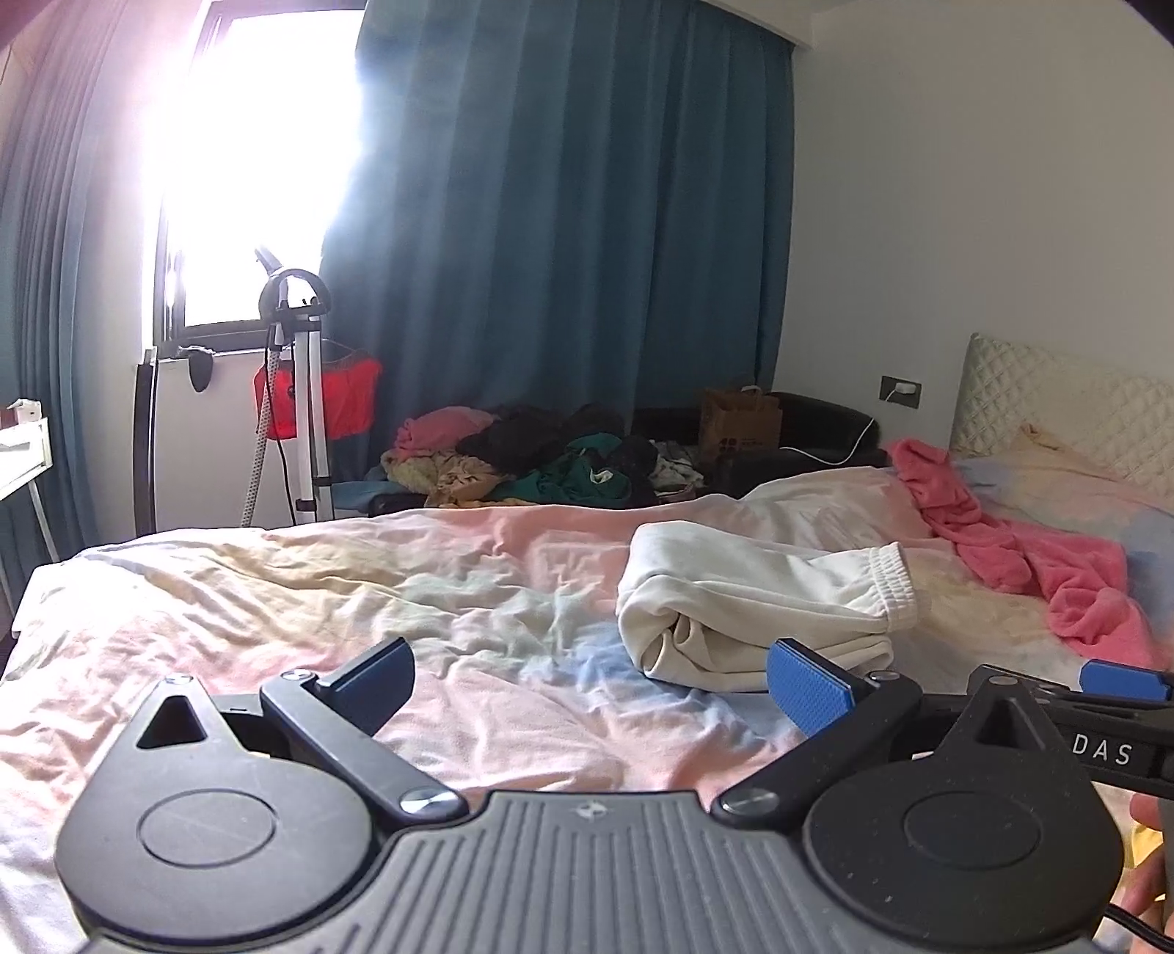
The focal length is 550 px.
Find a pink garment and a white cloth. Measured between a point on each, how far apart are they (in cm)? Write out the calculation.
Pink garment: at (434, 432), depth ≈ 158.4 cm
White cloth: at (706, 597), depth ≈ 58.5 cm
Difference across the image ≈ 68.2 cm
Depth difference = 158.4 − 58.5 = 99.9 cm
Straight-line distance = √(difference across the image² + depth difference²) = √(68.2² + 99.9²) = 121.0 cm
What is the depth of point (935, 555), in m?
0.87
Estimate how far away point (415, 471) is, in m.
1.50
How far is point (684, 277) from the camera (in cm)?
194.3
